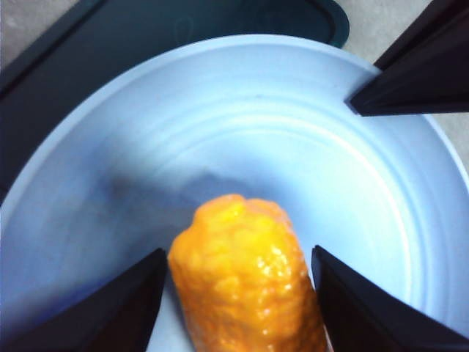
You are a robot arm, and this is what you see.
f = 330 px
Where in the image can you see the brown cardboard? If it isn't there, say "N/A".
N/A
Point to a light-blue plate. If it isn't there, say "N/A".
(293,132)
